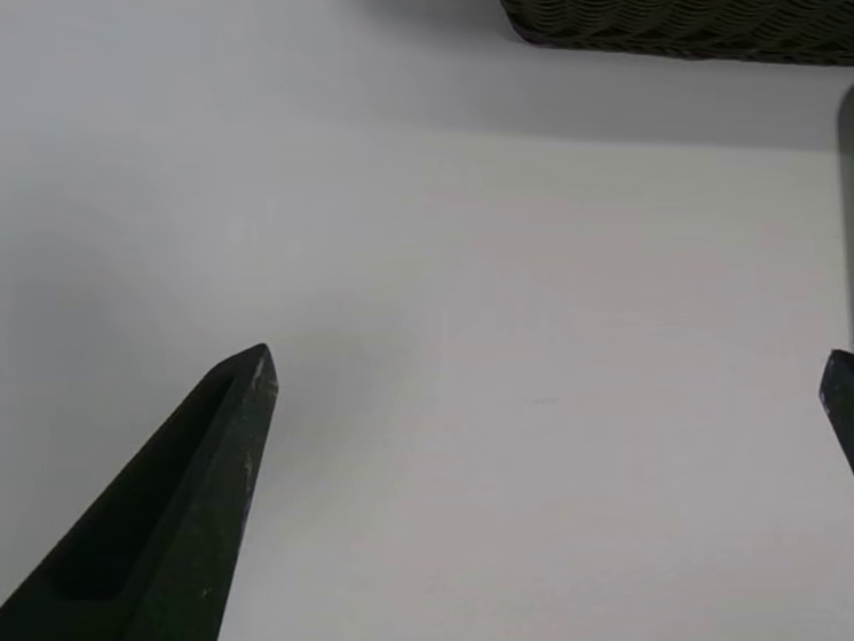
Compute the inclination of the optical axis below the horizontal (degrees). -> 71 deg.
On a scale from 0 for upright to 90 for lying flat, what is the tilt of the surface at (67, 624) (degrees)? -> 44 deg.
